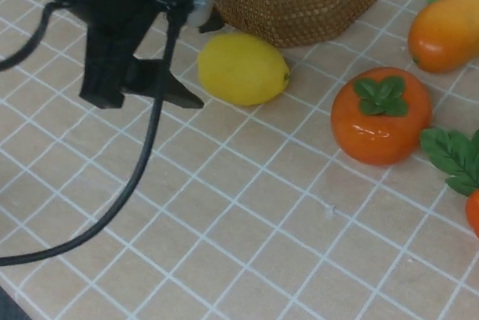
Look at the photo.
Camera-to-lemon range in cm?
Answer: 51.3 centimeters
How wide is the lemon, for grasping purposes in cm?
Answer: 8.5 centimeters
